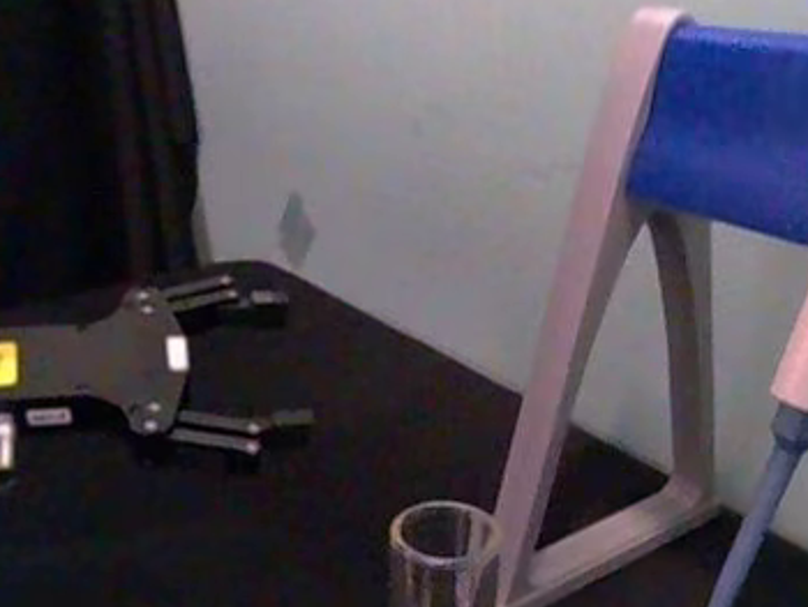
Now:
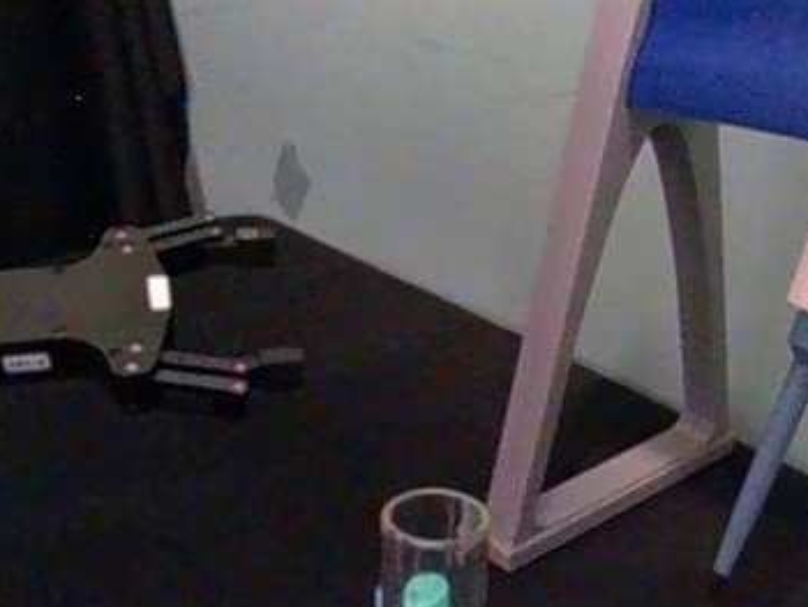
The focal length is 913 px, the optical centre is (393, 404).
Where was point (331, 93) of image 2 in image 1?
[340, 151]
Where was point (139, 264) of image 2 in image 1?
[159, 325]
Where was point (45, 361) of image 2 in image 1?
[66, 415]
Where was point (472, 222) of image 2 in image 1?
[472, 282]
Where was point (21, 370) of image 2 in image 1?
[44, 423]
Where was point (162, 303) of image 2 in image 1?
[180, 364]
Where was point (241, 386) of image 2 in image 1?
[253, 446]
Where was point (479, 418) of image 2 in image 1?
[475, 474]
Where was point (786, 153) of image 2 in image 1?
[773, 246]
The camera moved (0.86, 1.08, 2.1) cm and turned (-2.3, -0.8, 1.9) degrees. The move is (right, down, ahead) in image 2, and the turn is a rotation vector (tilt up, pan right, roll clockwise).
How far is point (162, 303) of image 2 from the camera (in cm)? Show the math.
In image 1: (180, 364)
Lens distortion: small
Corrected for the turn = (180, 364) rotated by (2.3, 0.8, -1.9) degrees = (191, 334)
Parallax in y = 334 - 303 = 31 px
Pixels from centre = 334 - 404 = -70 px
Depth = (focal length × move down - pixels from centre × move ahead) / parallax = (913 × 1.08 - (-70) × 2.1) / 31 = (986.04 - (-147)) / 31 = 1133.04 / 31 = 36.5 cm
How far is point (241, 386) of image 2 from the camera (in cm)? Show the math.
In image 1: (253, 446)
Lens distortion: small
Corrected for the turn = (253, 446) rotated by (2.3, 0.8, -1.9) degrees = (267, 414)
Parallax in y = 414 - 386 = 28 px
Pixels from centre = 414 - 404 = 10 px
Depth = (focal length × move down - pixels from centre × move ahead) / parallax = (913 × 1.08 - 10 × 2.1) / 28 = (986.04 - 21) / 28 = 965.04 / 28 = 34.5 cm
